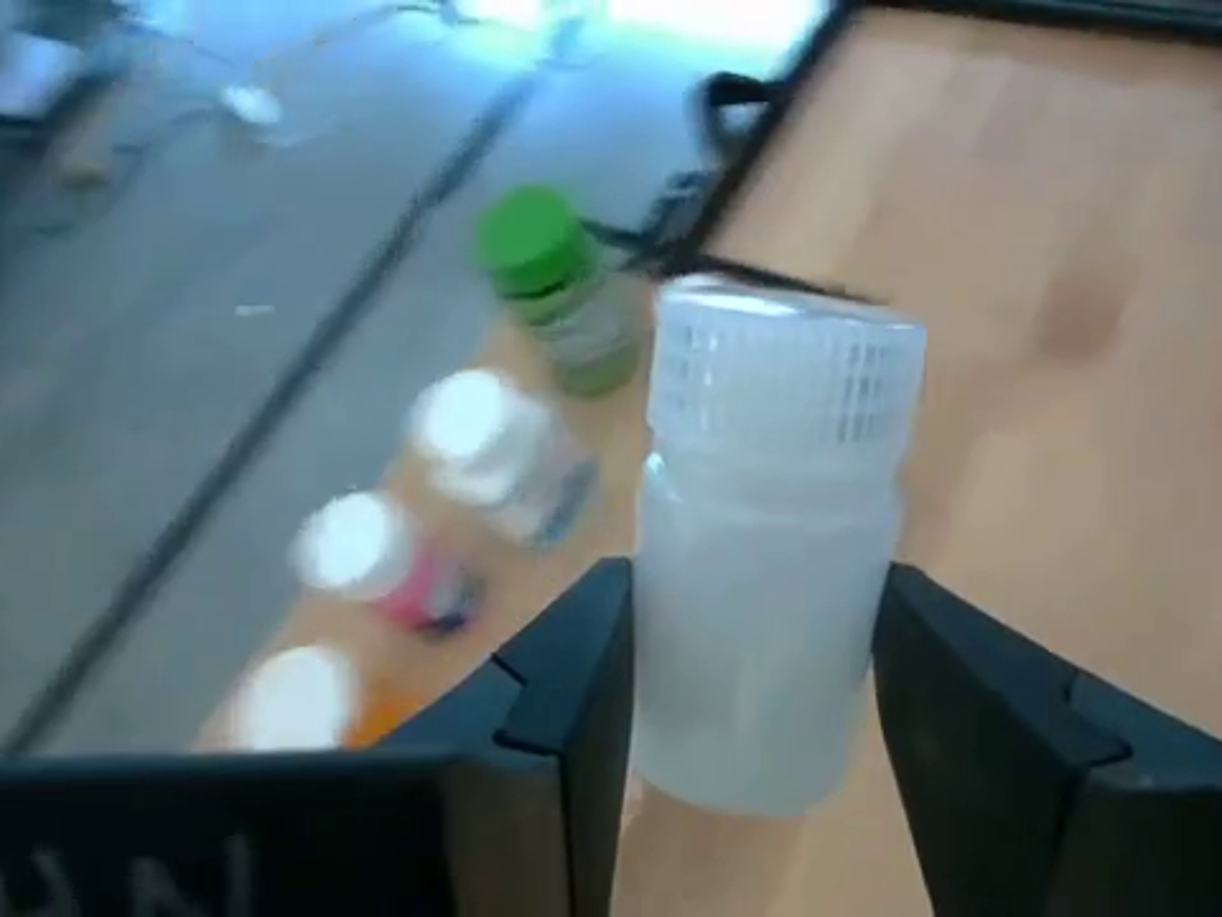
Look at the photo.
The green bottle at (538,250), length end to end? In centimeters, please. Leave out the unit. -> 10.0
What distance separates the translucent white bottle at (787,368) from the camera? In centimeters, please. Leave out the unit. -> 9.2
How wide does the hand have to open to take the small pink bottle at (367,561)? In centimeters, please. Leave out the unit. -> 3.7
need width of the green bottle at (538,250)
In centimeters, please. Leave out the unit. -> 4.1
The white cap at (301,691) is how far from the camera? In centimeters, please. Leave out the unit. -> 28.9
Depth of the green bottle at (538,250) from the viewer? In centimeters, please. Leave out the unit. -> 32.9
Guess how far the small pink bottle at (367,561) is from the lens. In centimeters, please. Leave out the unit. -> 29.8
